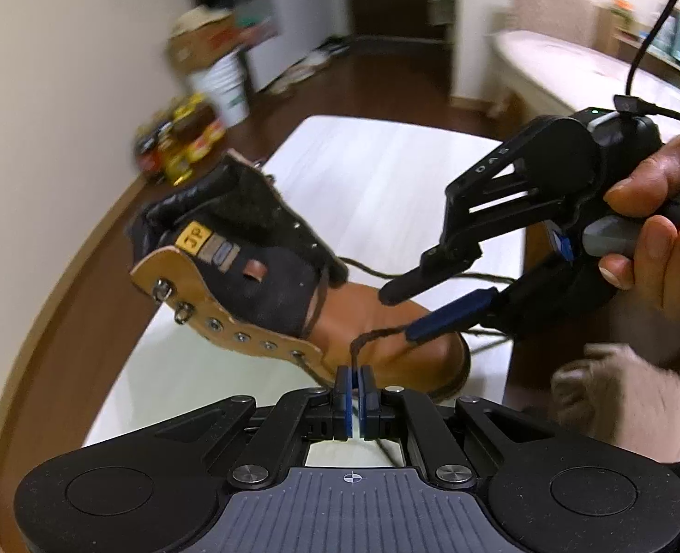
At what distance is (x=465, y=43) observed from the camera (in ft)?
5.31

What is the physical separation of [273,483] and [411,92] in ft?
8.20

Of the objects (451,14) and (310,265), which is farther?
(451,14)

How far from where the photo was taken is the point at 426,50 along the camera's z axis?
2751 mm

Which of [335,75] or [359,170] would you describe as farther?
[335,75]

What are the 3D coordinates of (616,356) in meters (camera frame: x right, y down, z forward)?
(0.541, 0.153, 0.504)

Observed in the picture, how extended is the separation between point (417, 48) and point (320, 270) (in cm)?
343.6

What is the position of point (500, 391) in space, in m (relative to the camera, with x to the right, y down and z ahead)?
(0.144, 0.103, 0.275)

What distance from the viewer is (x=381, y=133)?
0.57 m

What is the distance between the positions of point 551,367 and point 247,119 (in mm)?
2181

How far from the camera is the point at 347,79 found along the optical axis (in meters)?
2.34

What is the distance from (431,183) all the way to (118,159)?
5.919 feet

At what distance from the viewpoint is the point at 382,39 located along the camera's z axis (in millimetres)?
3008

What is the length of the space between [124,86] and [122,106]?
0.12 m

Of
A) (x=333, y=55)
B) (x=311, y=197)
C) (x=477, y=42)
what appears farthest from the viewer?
(x=333, y=55)

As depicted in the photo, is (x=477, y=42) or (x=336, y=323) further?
(x=477, y=42)

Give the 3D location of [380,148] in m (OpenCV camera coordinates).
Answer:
(0.067, -0.217, 0.554)

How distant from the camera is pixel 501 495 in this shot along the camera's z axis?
0.05m

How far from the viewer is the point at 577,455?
2.25 inches

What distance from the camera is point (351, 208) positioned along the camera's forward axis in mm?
478

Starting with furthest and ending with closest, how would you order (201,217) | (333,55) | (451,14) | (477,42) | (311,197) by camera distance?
1. (333,55)
2. (451,14)
3. (477,42)
4. (311,197)
5. (201,217)

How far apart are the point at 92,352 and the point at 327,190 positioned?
1286mm

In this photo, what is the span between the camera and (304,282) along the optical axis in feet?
0.90
